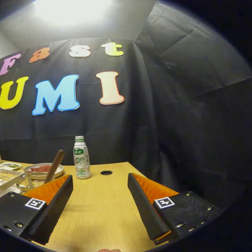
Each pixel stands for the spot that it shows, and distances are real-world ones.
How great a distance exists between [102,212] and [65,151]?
1.744ft

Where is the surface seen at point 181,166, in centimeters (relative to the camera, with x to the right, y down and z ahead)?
(34.2, 26.5, 58.8)

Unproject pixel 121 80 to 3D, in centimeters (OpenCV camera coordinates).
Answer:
(-1.8, -38.8, 79.9)

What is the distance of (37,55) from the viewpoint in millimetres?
659

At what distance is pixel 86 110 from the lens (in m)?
0.685

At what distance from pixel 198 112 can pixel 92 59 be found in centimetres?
90.6

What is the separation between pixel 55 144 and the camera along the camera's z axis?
0.585m

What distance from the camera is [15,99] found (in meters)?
0.541

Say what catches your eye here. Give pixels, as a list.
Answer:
- brown spoon handle [55,164]
- wire basket [32,183]

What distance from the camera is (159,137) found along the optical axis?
29.73 inches

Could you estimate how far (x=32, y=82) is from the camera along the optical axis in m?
0.607

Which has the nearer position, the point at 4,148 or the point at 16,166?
the point at 16,166

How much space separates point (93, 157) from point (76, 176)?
27.0 centimetres

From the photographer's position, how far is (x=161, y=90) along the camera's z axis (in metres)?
0.740

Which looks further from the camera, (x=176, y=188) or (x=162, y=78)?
(x=162, y=78)

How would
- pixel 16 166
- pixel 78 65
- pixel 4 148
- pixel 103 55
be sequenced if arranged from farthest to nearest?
pixel 103 55 → pixel 78 65 → pixel 4 148 → pixel 16 166

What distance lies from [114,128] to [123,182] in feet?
1.408

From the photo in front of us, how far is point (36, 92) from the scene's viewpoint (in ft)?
2.005
